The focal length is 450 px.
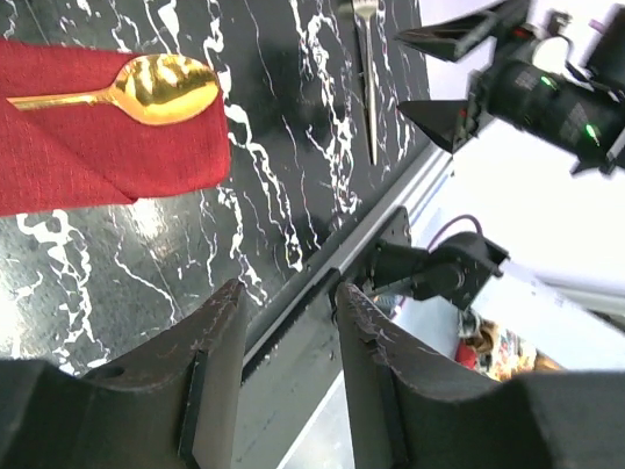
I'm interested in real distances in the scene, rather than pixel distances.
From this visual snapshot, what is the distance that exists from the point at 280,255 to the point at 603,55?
1.049 ft

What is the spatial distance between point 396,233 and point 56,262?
44.5 cm

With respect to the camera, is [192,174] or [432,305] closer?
[192,174]

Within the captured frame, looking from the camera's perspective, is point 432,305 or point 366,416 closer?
point 366,416

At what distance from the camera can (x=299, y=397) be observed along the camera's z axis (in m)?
0.483

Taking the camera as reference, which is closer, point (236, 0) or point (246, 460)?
point (236, 0)

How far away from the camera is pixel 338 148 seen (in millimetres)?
498

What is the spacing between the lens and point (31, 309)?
255mm

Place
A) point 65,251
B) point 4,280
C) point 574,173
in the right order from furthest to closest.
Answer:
point 574,173, point 65,251, point 4,280

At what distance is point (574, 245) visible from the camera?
30.37 inches

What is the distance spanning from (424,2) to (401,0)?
7.4 centimetres

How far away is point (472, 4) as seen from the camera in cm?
62.9

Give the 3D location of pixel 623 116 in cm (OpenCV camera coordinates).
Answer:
(24.7, -9.4, 36.3)

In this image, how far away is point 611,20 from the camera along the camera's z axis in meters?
0.363

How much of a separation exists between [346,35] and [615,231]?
21.27 inches

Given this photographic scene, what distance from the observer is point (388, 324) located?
10.5cm

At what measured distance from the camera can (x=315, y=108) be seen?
17.92 inches

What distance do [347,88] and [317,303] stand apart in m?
0.238

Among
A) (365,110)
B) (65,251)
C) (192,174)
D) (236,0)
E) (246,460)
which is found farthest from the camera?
(365,110)

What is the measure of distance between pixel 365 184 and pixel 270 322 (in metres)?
0.215

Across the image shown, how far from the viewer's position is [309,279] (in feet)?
1.591

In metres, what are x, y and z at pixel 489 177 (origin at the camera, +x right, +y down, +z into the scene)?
(0.303, -0.099, 0.781)

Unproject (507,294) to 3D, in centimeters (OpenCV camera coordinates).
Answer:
(19.9, 6.1, 46.8)
